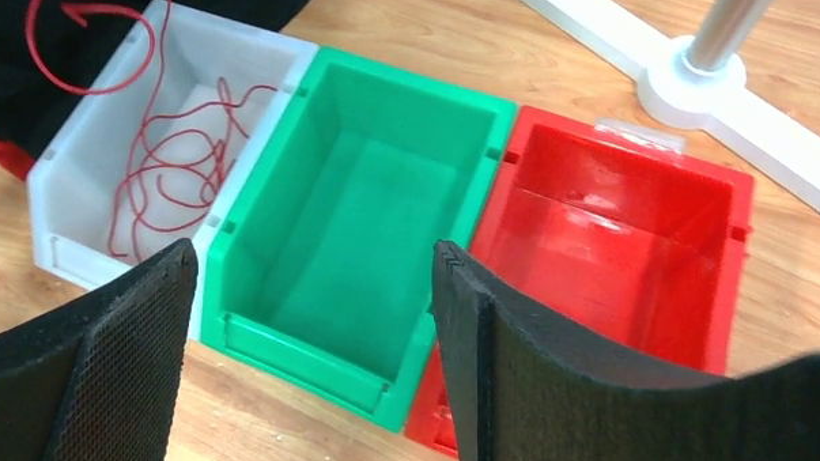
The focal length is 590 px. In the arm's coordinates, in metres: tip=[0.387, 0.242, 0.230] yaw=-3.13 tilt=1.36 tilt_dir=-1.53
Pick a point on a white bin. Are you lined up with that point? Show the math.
White bin: at (214, 46)
Where the gripper would land if lowered vertically: (359, 375)
Offset right in the image ~ -0.093 m
Offset up in the image ~ 0.203 m
Image right, in the arm's axes = (cos(yaw), sin(yaw)) = (cos(-3.13), sin(-3.13)) = (-1.000, -0.012)
Image up, in the arm's axes = (-sin(yaw), cos(yaw)) = (0.012, -1.000)
Move = offset right * image right + offset up * image up = -0.093 * (-1.000, -0.012) + 0.203 * (0.012, -1.000) = (0.095, -0.202) m
Target = tip + move = (0.387, 0.242) + (0.095, -0.202) = (0.482, 0.040) m
Length of the move = sqrt(0.095**2 + (-0.202)**2) = 0.223 m
Lined up (within 0.02 m)? 0.223 >= 0.02, so no
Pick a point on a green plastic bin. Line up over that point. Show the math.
Green plastic bin: at (370, 181)
Where the gripper would land if lowered vertically: (359, 375)
Offset right in the image ~ 0.006 m
Offset up in the image ~ 0.131 m
Image right, in the arm's axes = (cos(yaw), sin(yaw)) = (cos(-3.13), sin(-3.13)) = (-1.000, -0.012)
Image up, in the arm's axes = (-sin(yaw), cos(yaw)) = (0.012, -1.000)
Move = offset right * image right + offset up * image up = 0.006 * (-1.000, -0.012) + 0.131 * (0.012, -1.000) = (-0.004, -0.131) m
Target = tip + move = (0.387, 0.242) + (-0.004, -0.131) = (0.383, 0.111) m
Length of the move = sqrt((-0.004)**2 + (-0.131)**2) = 0.131 m
Already lined up (within 0.02 m)? 0.131 >= 0.02, so no
